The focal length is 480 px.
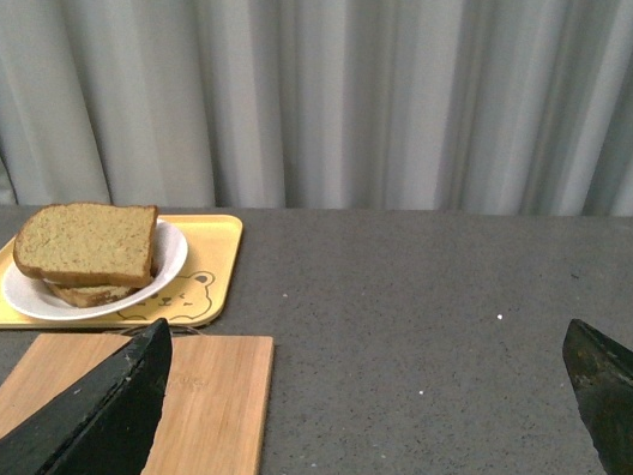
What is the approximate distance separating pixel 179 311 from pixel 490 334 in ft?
1.101

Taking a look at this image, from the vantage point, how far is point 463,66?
63.7 centimetres

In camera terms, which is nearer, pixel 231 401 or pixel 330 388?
pixel 231 401

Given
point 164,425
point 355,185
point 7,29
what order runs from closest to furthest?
point 164,425
point 7,29
point 355,185

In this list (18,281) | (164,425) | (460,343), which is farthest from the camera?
(18,281)

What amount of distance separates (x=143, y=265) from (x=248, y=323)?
128 millimetres

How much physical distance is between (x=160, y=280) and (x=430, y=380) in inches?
11.82

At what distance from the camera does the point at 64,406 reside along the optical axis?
0.241 feet

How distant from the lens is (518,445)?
391 millimetres

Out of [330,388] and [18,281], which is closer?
[330,388]

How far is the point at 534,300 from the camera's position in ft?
1.796

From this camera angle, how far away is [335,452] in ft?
1.263

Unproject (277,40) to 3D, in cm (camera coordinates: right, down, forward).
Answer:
(-5.3, -27.0, 64.4)

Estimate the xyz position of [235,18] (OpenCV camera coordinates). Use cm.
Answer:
(-10.4, -28.1, 60.3)

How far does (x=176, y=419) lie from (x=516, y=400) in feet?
0.970

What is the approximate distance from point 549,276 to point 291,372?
0.348m

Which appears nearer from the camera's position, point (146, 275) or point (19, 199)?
point (146, 275)

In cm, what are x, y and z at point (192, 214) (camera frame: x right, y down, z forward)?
(-18.9, -3.6, 72.9)

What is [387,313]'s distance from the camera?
20.79 inches

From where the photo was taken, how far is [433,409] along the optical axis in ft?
1.381

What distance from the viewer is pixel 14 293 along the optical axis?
0.509 metres

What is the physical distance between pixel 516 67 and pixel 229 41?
0.386 m

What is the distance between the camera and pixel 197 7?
0.620 metres
